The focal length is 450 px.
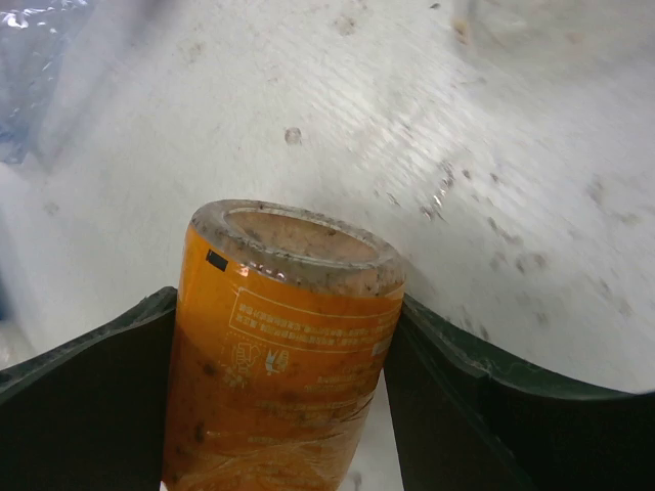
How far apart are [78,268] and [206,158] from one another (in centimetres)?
8.5

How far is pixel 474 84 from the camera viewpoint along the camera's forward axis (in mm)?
161

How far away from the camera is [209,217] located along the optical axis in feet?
0.372

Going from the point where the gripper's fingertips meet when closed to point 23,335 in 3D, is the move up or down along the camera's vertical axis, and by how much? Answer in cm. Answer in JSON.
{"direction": "down", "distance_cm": 2.8}

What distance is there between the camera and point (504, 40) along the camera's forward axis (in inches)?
6.23

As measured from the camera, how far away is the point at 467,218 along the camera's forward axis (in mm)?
164

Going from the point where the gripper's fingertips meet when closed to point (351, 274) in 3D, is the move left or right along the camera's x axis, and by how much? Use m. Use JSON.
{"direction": "right", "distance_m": 0.021}

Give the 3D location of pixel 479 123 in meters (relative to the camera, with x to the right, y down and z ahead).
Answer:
(0.053, -0.043, 0.161)

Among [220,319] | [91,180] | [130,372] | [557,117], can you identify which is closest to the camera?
[130,372]

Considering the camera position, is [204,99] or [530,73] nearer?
[530,73]

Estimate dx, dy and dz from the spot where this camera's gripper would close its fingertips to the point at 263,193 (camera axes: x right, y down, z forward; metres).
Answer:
(-0.011, -0.039, 0.032)

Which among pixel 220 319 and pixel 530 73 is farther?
pixel 530 73

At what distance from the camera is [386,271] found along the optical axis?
0.117 metres

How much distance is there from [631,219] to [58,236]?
23.6cm

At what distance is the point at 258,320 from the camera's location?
9.5 cm

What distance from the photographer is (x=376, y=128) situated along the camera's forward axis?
169 millimetres

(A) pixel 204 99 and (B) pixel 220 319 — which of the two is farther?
(A) pixel 204 99

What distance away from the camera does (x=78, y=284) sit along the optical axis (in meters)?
0.204

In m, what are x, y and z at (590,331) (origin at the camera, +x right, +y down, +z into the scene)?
(0.089, 0.029, 0.157)

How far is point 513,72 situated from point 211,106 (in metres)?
0.116

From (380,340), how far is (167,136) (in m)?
0.135

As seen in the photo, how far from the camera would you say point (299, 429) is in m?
0.102

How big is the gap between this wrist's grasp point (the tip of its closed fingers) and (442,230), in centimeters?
6.4

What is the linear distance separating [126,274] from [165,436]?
0.121 m

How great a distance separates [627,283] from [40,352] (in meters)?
0.254

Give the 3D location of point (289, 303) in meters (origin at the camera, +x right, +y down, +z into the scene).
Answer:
(-0.008, 0.012, 0.094)

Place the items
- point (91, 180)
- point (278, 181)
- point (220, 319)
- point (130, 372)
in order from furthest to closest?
point (91, 180) → point (278, 181) → point (220, 319) → point (130, 372)
